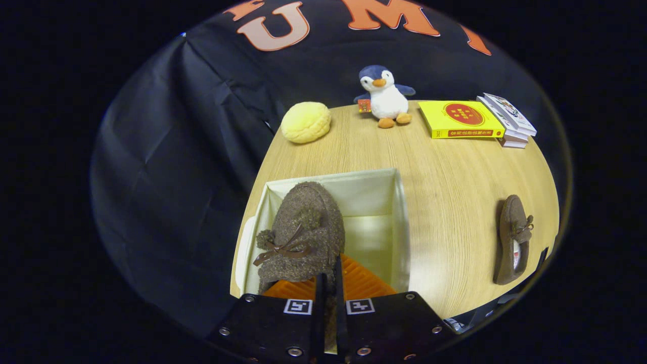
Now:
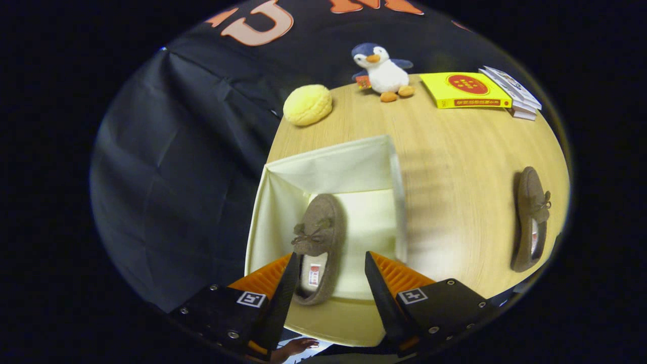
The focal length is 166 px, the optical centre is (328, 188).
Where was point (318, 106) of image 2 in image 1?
[317, 125]
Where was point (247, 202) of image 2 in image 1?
[231, 212]
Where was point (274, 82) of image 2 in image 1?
[273, 92]
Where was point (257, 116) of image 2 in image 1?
[249, 125]
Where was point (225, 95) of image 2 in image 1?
[223, 99]
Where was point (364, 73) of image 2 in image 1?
[367, 96]
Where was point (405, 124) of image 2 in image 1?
[399, 152]
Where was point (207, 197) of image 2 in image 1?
[190, 203]
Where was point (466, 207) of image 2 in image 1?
[451, 232]
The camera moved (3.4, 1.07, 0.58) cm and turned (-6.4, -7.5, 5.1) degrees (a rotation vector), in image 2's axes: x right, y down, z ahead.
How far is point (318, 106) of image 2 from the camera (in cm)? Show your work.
Match in image 1: (317, 125)
Lens distortion: too large to triangulate
Depth ≈ 42.5 cm
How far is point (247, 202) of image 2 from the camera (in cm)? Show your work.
Match in image 1: (231, 212)
Lens distortion: too large to triangulate
Depth ≈ 88.0 cm
